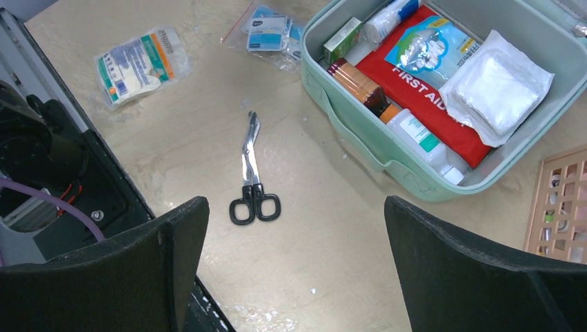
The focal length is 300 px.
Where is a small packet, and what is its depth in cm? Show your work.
Pixel: (145, 63)
Edge pixels: (99, 84), (182, 47)
Span in the image = sqrt((182 - 99)**2 + (84 - 47)**2) = 91 px
Actual span ~ 12.5 cm
Depth = focal length * actual span / span in the image = 300 * 12.5 / 91 = 41.2 cm
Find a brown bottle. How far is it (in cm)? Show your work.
Pixel: (357, 83)
Edge pixels: (334, 62), (386, 108)
Span in the image = sqrt((386 - 334)**2 + (108 - 62)**2) = 69 px
Actual span ~ 8.0 cm
Depth = focal length * actual span / span in the image = 300 * 8.0 / 69 = 34.8 cm
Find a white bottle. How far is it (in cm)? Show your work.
Pixel: (400, 121)
Edge pixels: (386, 108), (462, 178)
Span in the image = sqrt((462 - 386)**2 + (178 - 108)**2) = 103 px
Actual span ~ 11.2 cm
Depth = focal length * actual span / span in the image = 300 * 11.2 / 103 = 32.6 cm
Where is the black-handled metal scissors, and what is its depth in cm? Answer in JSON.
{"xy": [255, 196], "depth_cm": 37.2}
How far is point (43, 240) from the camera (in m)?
0.368
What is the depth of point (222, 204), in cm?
37.6
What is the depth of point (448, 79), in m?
0.357
